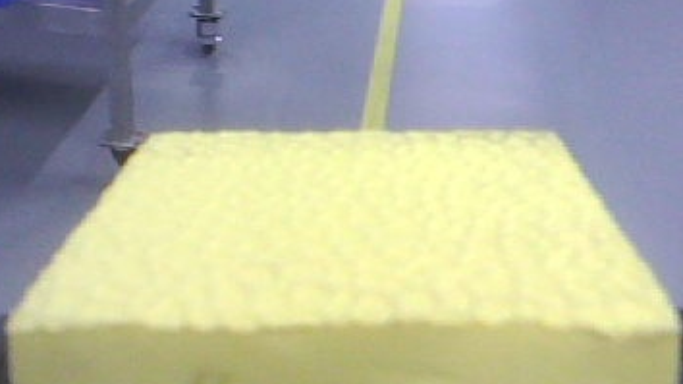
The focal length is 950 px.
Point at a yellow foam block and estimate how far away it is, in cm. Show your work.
Pixel: (344, 363)
Edge pixels: (10, 372), (680, 372)
Span in the image = 680 - 10 = 670 px
Physical span: about 5.4 cm
Distance from the camera = focal length * physical span / span in the image = 950 * 5.4 / 670 = 7.7 cm
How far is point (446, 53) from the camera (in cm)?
263.8
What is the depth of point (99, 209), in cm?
9.2
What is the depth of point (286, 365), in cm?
7.5
